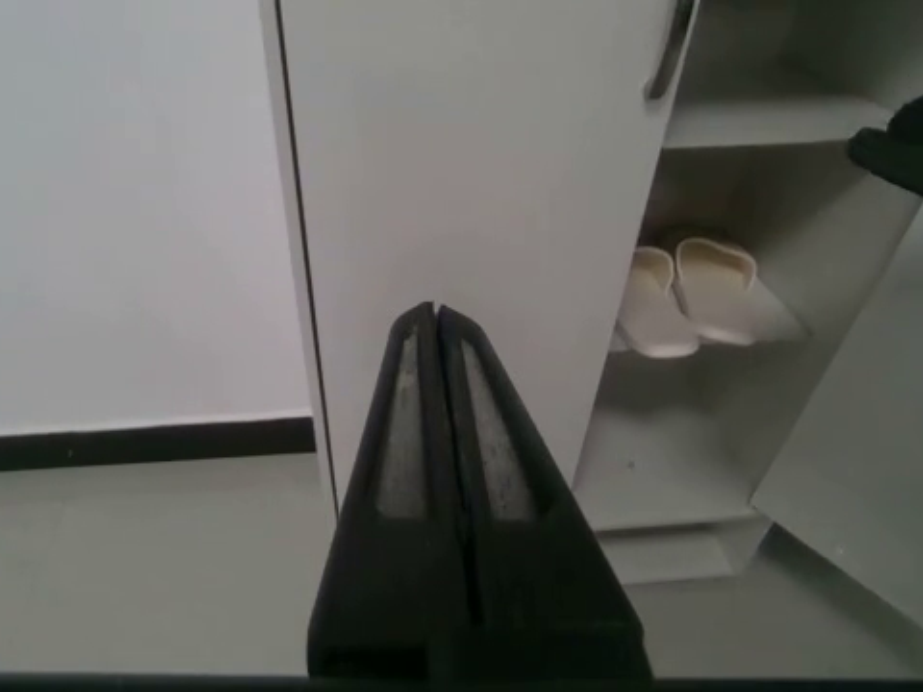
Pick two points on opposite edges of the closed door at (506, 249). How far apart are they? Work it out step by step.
Actual span ≈ 22.6 cm
Endpoints: (310, 249), (631, 249)
Span in the image = 631 - 310 = 321 px
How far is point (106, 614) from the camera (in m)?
0.760
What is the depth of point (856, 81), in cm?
53.5
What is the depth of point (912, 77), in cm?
48.2
